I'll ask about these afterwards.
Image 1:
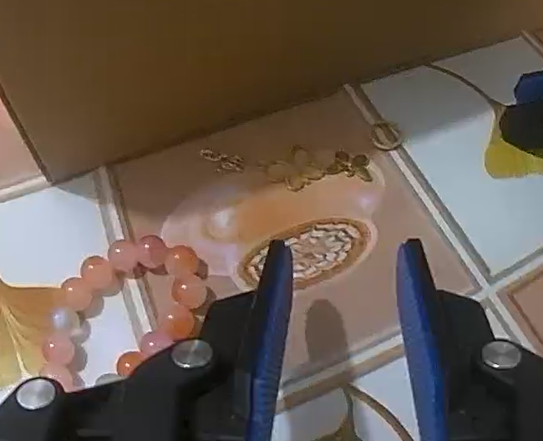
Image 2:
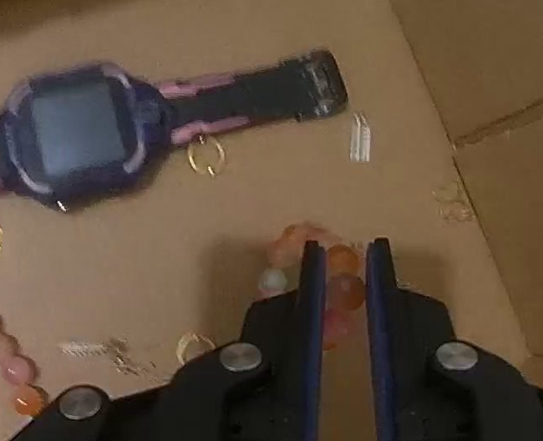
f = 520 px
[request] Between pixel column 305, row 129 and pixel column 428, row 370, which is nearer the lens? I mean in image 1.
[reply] Pixel column 428, row 370
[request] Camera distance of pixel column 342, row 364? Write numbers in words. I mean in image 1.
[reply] Fourteen centimetres
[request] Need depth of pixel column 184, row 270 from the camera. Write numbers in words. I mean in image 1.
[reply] Fifteen centimetres
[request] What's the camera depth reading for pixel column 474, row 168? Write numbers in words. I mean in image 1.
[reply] Seventeen centimetres
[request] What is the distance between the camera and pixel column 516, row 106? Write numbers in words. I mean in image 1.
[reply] Seventeen centimetres
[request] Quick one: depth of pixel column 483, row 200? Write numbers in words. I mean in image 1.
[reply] Seventeen centimetres
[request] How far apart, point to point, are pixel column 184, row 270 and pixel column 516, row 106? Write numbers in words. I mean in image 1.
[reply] Thirteen centimetres
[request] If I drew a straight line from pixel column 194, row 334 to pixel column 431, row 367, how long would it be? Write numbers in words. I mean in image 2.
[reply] Eleven centimetres
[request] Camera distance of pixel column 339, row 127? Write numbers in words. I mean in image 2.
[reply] Twenty centimetres
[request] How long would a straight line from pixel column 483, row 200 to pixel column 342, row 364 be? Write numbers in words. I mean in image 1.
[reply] Eight centimetres
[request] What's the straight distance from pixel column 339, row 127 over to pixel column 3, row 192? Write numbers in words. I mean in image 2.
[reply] Thirteen centimetres
